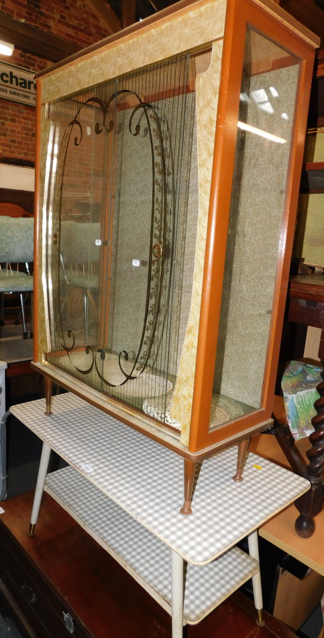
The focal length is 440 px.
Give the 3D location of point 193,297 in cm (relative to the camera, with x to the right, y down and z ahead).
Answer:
(6, -4, 90)

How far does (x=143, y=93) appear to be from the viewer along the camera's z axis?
104 cm

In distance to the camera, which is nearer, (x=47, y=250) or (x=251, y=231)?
(x=251, y=231)

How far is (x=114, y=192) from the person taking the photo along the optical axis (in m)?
1.24

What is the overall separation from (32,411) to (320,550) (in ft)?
3.09

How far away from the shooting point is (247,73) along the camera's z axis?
2.82ft

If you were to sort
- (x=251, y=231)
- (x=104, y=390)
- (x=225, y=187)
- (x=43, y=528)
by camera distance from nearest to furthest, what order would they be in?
(x=225, y=187)
(x=251, y=231)
(x=104, y=390)
(x=43, y=528)

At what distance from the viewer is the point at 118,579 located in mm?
1345

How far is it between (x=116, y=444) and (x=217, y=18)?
105 cm

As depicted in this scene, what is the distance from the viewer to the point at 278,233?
105 centimetres

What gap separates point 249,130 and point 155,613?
127cm

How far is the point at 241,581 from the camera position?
1.15 m

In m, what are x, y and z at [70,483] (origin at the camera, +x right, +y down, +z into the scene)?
(-0.31, 0.56, 1.50)

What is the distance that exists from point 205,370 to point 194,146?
523 millimetres

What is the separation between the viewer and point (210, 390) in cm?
94

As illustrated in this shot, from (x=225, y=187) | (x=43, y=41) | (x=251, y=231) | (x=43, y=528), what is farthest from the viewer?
(x=43, y=41)

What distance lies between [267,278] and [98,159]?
59 centimetres

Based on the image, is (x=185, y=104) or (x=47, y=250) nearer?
(x=185, y=104)

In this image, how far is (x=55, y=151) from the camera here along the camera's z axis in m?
1.34

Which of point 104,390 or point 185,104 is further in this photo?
point 104,390

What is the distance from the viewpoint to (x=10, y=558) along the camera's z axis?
1.54 m

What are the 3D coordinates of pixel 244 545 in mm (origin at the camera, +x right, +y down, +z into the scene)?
(308, 846, 1645)

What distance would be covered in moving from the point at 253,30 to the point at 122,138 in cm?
44
